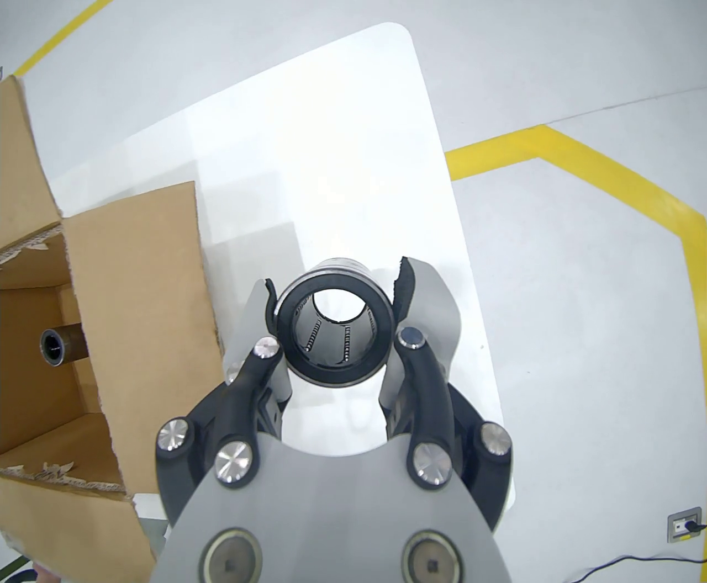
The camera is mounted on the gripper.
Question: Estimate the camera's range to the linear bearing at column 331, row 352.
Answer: 0.117m

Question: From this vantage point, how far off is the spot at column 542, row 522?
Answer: 0.777m

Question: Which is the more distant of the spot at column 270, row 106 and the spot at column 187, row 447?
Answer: the spot at column 270, row 106

